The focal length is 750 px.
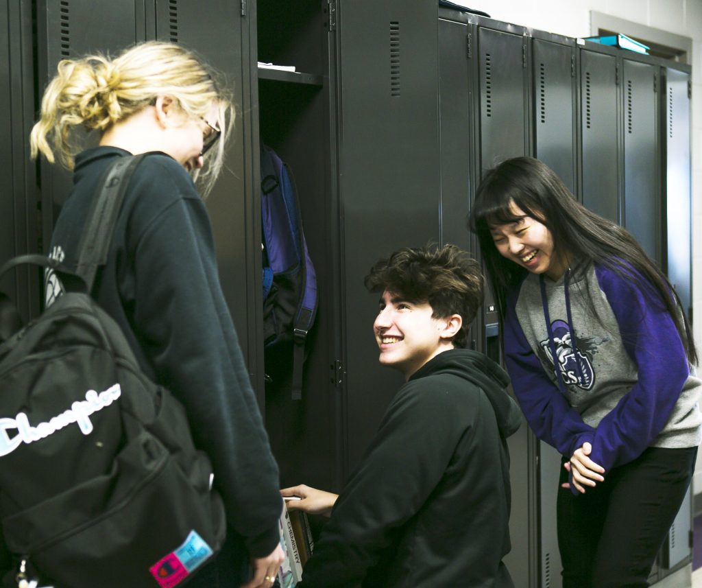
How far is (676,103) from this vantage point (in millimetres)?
3543

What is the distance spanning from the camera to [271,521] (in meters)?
1.15

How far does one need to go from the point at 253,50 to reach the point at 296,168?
45 cm

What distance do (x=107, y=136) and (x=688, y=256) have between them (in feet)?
10.1

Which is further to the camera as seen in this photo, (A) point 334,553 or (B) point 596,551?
(B) point 596,551

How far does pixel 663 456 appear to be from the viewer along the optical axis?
1958 millimetres

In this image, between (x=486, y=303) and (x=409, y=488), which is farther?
(x=486, y=303)

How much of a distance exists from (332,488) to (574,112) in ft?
5.80

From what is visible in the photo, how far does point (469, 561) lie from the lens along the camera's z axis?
1.50 metres

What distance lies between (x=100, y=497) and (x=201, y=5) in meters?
1.30

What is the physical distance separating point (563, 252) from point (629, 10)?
2689mm

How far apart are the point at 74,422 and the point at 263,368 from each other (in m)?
1.01

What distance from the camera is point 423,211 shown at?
2.25 metres

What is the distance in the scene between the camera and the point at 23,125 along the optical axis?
158 cm

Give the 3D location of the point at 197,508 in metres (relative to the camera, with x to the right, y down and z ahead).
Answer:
(-0.21, 0.29, 1.03)

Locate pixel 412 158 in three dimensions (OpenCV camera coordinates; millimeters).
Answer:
(183, -402, 2230)

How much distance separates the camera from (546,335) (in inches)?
85.1

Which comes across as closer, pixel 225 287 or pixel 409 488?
pixel 409 488

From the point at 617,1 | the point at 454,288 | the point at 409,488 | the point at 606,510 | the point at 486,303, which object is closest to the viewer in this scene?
the point at 409,488

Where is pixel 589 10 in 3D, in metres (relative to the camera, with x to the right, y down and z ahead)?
(1.24, -1.46, 3.87)

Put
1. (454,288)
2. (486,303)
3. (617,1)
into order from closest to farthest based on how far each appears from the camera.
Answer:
1. (454,288)
2. (486,303)
3. (617,1)

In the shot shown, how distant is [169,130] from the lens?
121cm

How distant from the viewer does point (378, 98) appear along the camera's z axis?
2188 mm
